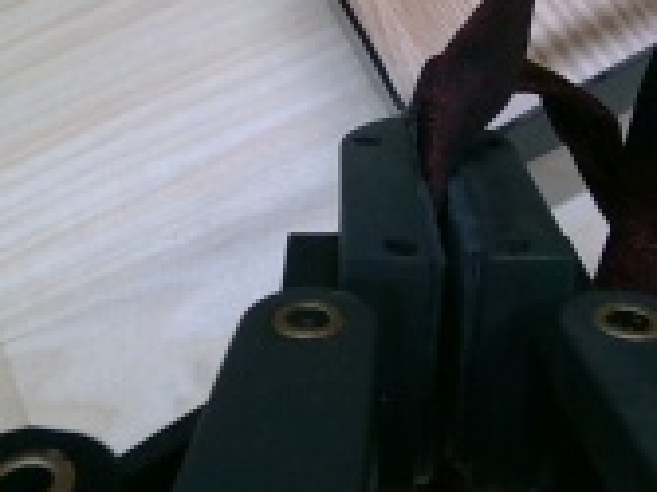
[request] Please identify which of the spot at <379, 29> and the spot at <505, 430> is nearest the camera.
[reply] the spot at <505, 430>
[request] At what distance from the camera does the spot at <238, 135> appear?
[reply] 23.8 centimeters
[request] The spot at <505, 430> to the spot at <332, 226>, how far?
[reply] 14.0 centimeters
[request] How far is the spot at <21, 1> from where the picture was taken?
[reply] 26.7 centimeters
[request] Please tell me the depth of the spot at <45, 222> as seen from the camera.
[reply] 24.2 centimeters
